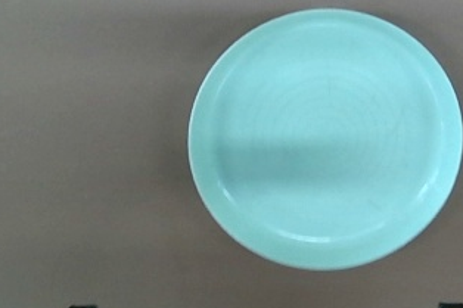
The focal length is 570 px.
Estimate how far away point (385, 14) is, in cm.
37.8
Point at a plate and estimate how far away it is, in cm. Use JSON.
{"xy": [326, 123], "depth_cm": 39.6}
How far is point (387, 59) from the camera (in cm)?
38.3
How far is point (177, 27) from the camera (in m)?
0.376
